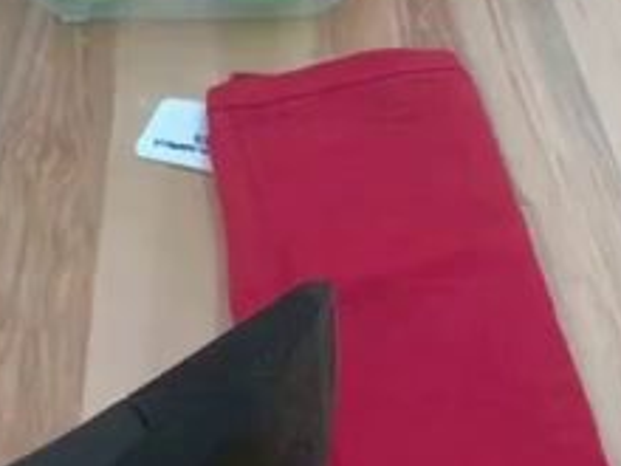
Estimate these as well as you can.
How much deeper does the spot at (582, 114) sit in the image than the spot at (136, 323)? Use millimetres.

Roughly 77 millimetres farther from the camera.

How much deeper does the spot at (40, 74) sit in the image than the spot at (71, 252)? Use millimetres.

Roughly 59 millimetres farther from the camera.

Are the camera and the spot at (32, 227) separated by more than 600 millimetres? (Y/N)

N

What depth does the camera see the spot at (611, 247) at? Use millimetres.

Close to 369 millimetres.

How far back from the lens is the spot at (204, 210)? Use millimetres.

I'd estimate 373 millimetres.

